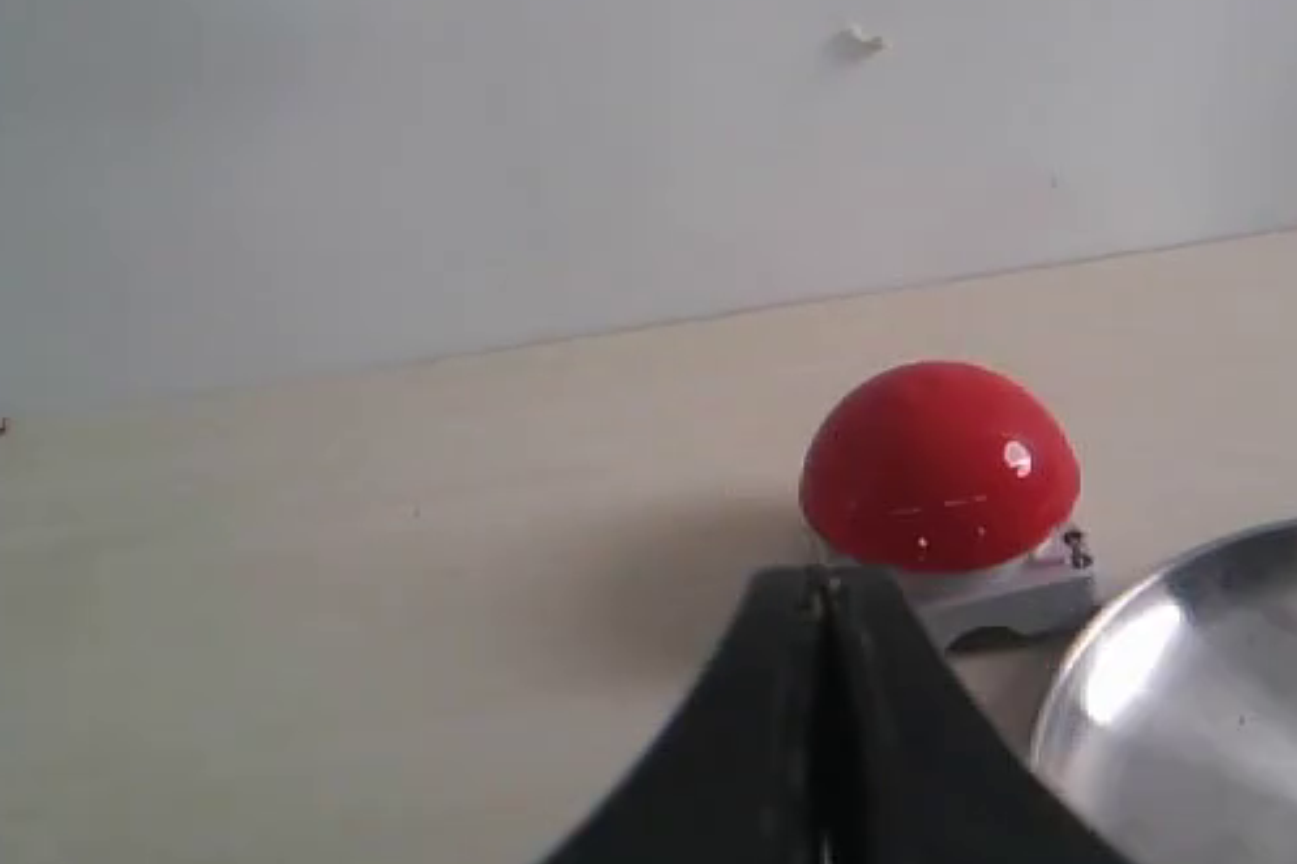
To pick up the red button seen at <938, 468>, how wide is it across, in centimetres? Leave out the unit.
8.9
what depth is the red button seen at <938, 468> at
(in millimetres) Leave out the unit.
403
